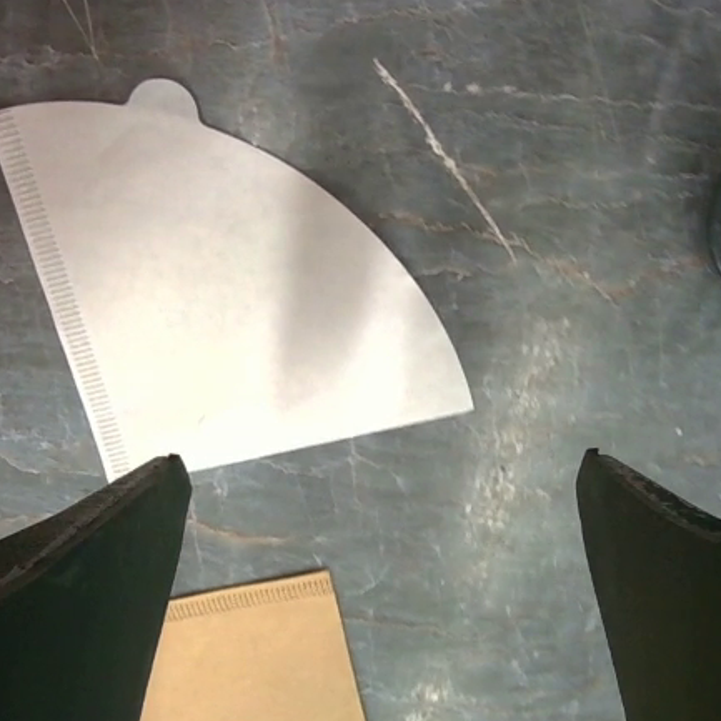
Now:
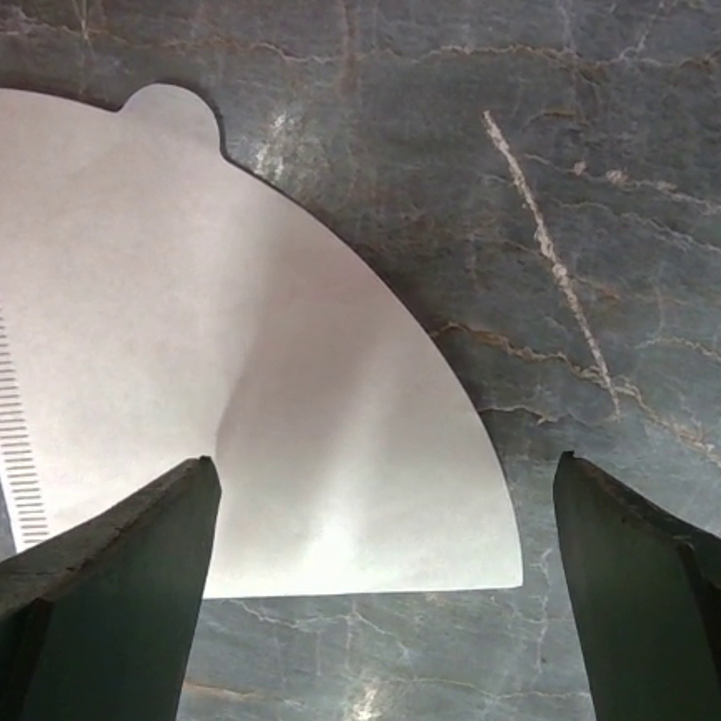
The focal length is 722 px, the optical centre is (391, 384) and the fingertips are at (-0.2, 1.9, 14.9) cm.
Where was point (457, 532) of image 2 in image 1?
[416, 373]
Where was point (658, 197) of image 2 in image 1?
[506, 97]
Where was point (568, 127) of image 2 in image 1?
[433, 60]
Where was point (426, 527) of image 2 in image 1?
[392, 374]
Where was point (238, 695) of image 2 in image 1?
[279, 539]
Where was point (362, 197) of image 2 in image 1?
[302, 135]
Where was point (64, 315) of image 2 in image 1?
[108, 257]
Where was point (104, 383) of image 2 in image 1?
[143, 303]
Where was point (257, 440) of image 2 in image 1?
[257, 325]
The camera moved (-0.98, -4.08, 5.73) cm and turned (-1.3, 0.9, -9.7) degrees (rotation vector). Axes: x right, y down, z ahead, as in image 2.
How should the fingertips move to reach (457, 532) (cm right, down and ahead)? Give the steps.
In image 1: (416, 373)
Lens distortion: small
Without the rotation = (416, 373) rotated by (1.3, -0.9, 9.7) degrees = (408, 360)
Parallax in y = 360 - 532 = -172 px
Pixels from centre = 360 - 384 = -24 px
Depth = (focal length · move down - pixels from centre · move ahead) / parallax = (722 · (-4.08) - (-24) · 5.73) / (-172) = (-2945.76 - (-137.52)) / (-172) = -2808.24 / (-172) = 16.3 cm
Right of the camera = (x - centre x) · depth / focal length = (457 - 391) · 16.3 / 722 = 1.5 cm
Down from the camera = (y - centre y) · depth / focal length = (532 - 384) · 16.3 / 722 = 3.3 cm
Offset = (right, down, depth) - fingertips = (1.5, 3.3, 16.3) - (-0.2, 1.9, 14.9) = (1.7, 1.4, 1.4) cm
Would the fingertips close on that exact spot? no
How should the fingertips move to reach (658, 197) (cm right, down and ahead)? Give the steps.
In image 1: (506, 97)
Lens distortion: small
Without the rotation = (506, 97) rotated by (1.3, -0.9, 9.7) degrees = (544, 102)
Parallax in x = 544 - 658 = -114 px
Pixels from centre = 544 - 391 = 153 px
Depth = (focal length · move right - pixels from centre · move ahead) / parallax = (722 · (-0.98) - 153 · 5.73) / (-114) = (-707.56 - 876.69) / (-114) = -1584.25 / (-114) = 13.9 cm
Right of the camera = (x - centre x) · depth / focal length = (658 - 391) · 13.9 / 722 = 5.1 cm
Down from the camera = (y - centre y) · depth / focal length = (197 - 384) · 13.9 / 722 = -3.6 cm
Offset = (right, down, depth) - fingertips = (5.1, -3.6, 13.9) - (-0.2, 1.9, 14.9) = (5.3, -5.5, -1.0) cm
Would the fingertips close on that exact spot? no
